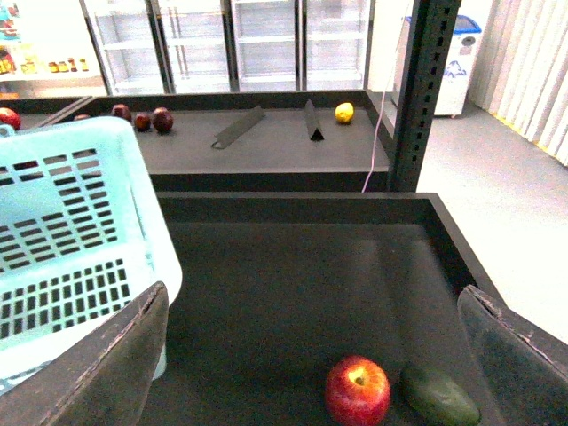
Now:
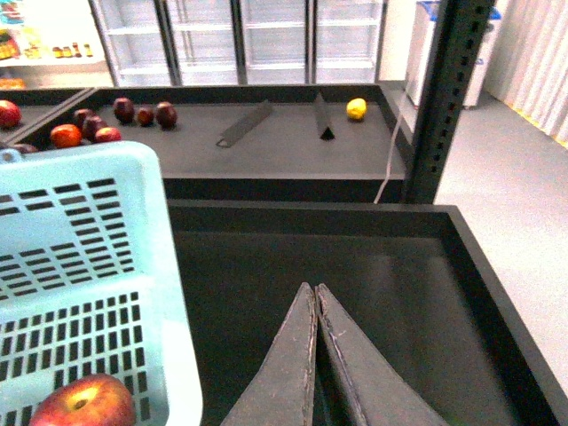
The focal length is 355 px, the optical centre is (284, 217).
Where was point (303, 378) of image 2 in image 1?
on the gripper
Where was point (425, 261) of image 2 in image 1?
[409, 243]
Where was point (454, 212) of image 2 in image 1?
[435, 198]
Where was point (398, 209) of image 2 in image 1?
[383, 197]
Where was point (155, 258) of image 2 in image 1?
moved
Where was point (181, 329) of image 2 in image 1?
moved
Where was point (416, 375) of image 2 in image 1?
[400, 339]
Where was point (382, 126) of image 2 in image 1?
[369, 127]
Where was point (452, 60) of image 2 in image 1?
[425, 56]
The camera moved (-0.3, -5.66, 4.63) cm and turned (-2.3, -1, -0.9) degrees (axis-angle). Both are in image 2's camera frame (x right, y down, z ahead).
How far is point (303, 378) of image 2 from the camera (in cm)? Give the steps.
Match in image 1: it moves with the camera, so can't triangulate
Estimated depth ≈ 6.5 cm
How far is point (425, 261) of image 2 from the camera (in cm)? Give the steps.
Match in image 1: (409, 243)
Lens distortion: small
With the camera's turn undone = (409, 243) rotated by (2.3, 1, 0.9) degrees = (415, 231)
Shift in y = 231 − 261 = -30 px
Pixels from centre = 231 − 217 = 14 px
Depth = (focal length × move down − pixels from centre × move ahead) / shift = (355 × (-5.66) − 14 × 4.63) / (-30) = (-2009.3 − 64.82) / (-30) = -2074.12 / (-30) = 69.1 cm
